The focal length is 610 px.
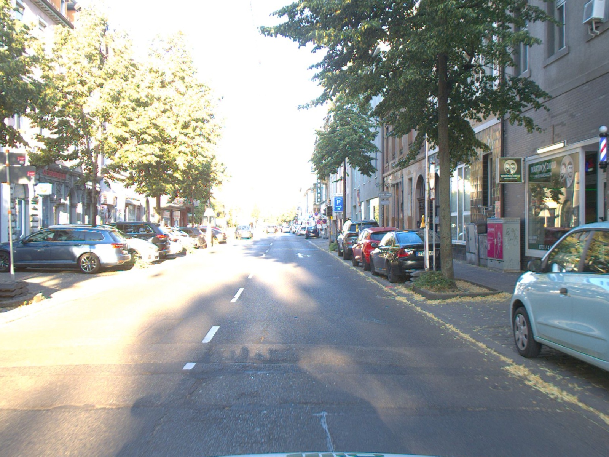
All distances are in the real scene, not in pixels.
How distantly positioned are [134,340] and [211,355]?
1550mm

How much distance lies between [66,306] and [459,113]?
10163 mm

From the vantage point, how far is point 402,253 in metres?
16.7

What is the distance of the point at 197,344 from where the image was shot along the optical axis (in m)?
8.12

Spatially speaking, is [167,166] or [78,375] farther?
[167,166]

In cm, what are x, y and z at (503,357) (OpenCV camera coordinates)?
(243, 149, 750)

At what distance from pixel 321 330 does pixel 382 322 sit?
4.66 feet

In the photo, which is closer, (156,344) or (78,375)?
(78,375)

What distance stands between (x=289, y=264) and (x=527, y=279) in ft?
57.7

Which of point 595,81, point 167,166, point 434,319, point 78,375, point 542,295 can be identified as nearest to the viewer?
point 78,375

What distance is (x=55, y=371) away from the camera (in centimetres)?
672

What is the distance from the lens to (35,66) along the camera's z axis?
1221 cm

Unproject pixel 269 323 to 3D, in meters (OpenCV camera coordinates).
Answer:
(-0.57, 1.45, 9.92)

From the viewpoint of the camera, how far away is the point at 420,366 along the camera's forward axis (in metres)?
7.00

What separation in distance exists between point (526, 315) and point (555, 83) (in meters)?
10.4

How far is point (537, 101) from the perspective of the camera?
47.0 ft

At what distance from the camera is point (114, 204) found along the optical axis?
43.4 meters

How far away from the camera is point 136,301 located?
1319cm

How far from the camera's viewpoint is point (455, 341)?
858 cm

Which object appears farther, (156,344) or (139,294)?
(139,294)

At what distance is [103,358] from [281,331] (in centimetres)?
282

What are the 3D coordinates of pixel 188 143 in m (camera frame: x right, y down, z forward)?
(-6.17, -4.33, 32.83)

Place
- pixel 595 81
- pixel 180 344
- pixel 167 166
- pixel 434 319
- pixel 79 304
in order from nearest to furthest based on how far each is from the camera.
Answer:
1. pixel 180 344
2. pixel 434 319
3. pixel 79 304
4. pixel 595 81
5. pixel 167 166
